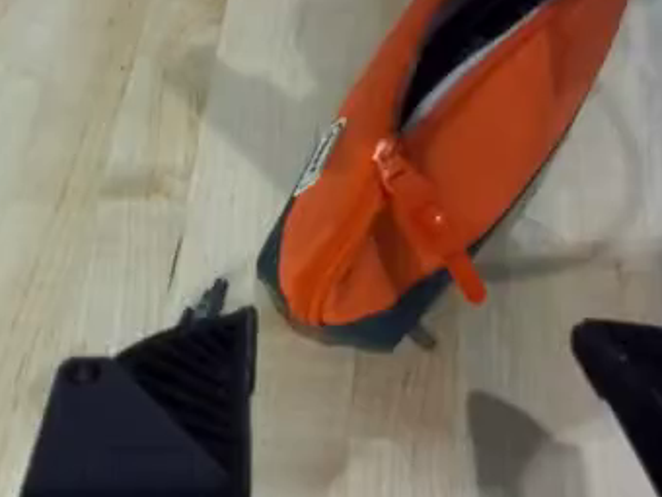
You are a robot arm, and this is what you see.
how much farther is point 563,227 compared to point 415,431 Point 563,227 is farther by 5.1 cm.
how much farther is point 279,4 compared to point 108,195 Point 279,4 is farther by 6.5 cm.
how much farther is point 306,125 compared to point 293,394 Point 306,125 is farther by 6.7 cm.
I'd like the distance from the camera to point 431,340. About 33.1 cm.
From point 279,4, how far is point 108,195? Roughly 15.6 cm in a straight line.
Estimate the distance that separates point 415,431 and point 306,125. About 16.9 cm, straight-line.
